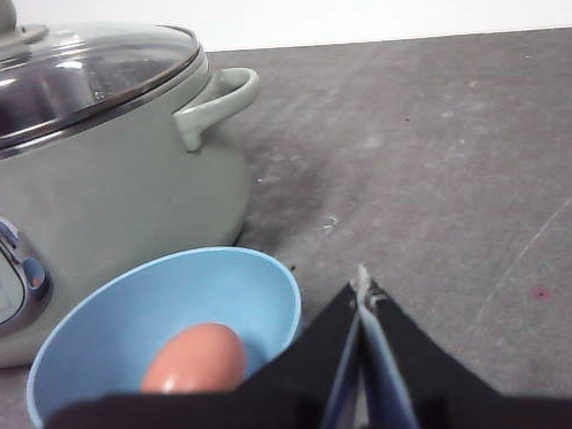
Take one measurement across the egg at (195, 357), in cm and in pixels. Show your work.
True span ≈ 4.3 cm
Edge pixels: (152, 360), (244, 355)
Span in pixels = √((244 - 152)² + (360 - 355)²) = 92 px
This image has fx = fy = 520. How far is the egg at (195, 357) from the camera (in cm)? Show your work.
Depth = focal length × true span / span in pixels = 520 × 4.3 / 92 = 24.3 cm
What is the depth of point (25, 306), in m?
0.259
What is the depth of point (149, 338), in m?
0.280
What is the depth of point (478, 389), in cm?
8.1
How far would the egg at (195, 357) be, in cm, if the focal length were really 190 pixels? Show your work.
Depth = focal length × true span / span in pixels = 190 × 4.3 / 92 = 8.9 cm
